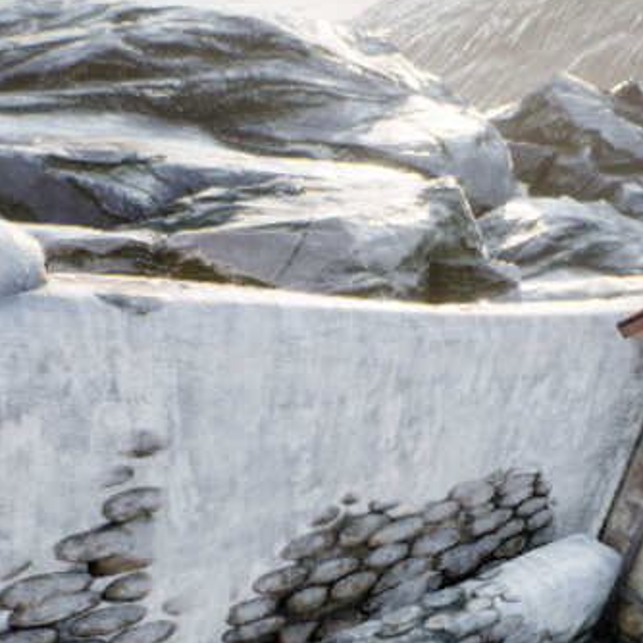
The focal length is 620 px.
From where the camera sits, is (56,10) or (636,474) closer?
(636,474)

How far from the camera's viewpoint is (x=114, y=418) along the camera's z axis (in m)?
2.64

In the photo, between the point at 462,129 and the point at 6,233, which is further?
the point at 462,129

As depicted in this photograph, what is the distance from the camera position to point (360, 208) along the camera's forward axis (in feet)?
25.2

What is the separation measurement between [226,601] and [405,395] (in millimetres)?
1542

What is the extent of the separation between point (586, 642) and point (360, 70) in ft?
55.2

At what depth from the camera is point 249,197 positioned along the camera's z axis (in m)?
9.74

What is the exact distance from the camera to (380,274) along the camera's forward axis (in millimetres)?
7175

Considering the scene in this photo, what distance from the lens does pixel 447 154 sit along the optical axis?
607 inches

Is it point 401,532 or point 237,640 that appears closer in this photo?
point 237,640

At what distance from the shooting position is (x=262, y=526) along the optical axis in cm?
324

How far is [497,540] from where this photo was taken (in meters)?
4.55

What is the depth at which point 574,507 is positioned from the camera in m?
5.05

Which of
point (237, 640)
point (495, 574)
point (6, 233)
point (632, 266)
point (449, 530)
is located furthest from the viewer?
point (632, 266)

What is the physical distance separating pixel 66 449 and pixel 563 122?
73.6 feet

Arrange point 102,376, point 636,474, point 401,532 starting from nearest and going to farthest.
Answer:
point 102,376 < point 401,532 < point 636,474

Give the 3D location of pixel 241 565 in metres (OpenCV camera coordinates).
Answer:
(-0.44, 1.35, 3.24)

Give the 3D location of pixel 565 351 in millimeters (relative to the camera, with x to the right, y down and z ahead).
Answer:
(1708, 223, 4220)

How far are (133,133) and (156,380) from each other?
1215 centimetres

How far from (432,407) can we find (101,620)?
2.14 m

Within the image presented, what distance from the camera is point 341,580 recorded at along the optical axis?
12.2 feet

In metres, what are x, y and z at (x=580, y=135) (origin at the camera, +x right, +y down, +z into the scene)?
(8.51, -5.86, 20.95)

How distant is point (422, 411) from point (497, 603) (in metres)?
1.69
